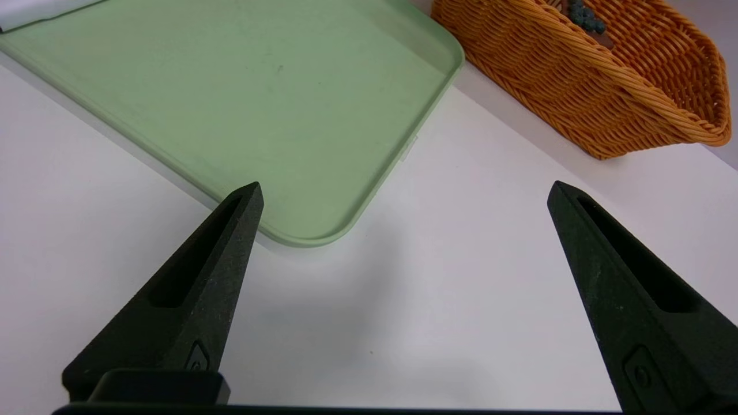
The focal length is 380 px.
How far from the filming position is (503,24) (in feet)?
1.01

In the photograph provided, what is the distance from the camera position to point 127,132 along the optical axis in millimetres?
206

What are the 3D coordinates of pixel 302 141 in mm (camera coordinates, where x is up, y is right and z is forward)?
(46, -46, 248)

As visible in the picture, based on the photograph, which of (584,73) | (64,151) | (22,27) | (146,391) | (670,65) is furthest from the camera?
(670,65)

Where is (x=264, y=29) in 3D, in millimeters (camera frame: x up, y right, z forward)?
(137, -81, 281)

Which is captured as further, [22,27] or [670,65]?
[670,65]

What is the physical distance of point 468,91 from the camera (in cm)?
34.2

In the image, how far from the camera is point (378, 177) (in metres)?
0.26

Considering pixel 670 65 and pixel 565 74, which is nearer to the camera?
pixel 565 74

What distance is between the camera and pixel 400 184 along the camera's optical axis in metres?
0.26

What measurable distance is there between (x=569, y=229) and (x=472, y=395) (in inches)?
5.76

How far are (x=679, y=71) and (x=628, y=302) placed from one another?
45.1 centimetres

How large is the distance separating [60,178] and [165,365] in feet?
0.59

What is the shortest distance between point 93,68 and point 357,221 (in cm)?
18.1

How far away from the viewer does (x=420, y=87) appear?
317 millimetres

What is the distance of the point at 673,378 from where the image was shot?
6.4cm

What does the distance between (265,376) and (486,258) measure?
6.35 inches

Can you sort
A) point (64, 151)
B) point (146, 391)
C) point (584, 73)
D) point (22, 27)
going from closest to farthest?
point (146, 391) < point (64, 151) < point (22, 27) < point (584, 73)

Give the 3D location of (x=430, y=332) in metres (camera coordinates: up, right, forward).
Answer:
(-0.072, 0.035, 0.220)

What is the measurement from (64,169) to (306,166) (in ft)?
0.41

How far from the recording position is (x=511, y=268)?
0.26 meters

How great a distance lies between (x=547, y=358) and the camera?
241 mm

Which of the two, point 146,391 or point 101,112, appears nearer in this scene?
point 146,391
